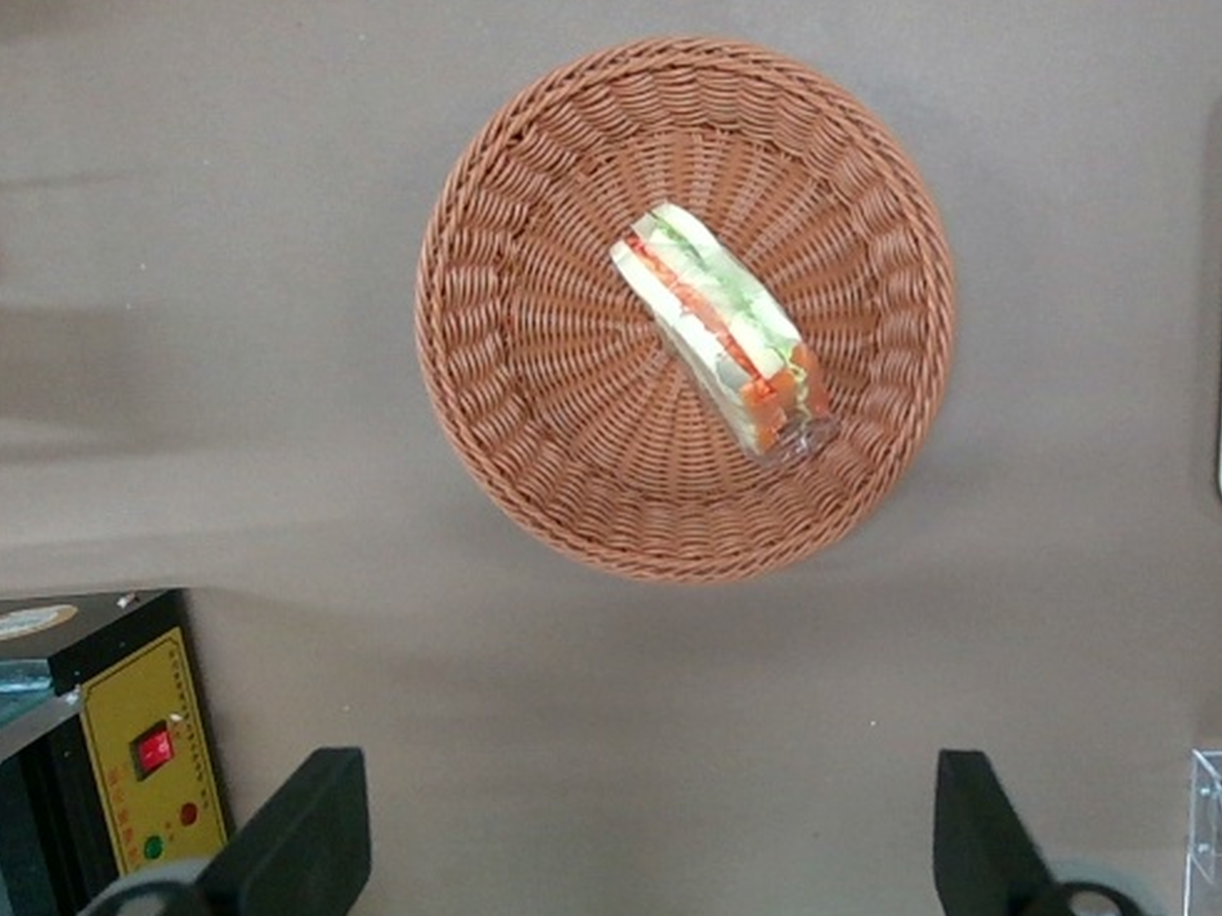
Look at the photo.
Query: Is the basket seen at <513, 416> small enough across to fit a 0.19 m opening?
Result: no
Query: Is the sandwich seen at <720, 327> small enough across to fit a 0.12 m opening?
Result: yes
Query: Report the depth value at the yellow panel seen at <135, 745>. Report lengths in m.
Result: around 0.569 m
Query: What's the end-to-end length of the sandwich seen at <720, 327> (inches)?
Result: around 6.4 in
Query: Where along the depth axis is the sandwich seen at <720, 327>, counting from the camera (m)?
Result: around 0.470 m
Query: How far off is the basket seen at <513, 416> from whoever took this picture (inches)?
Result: around 22.6 in
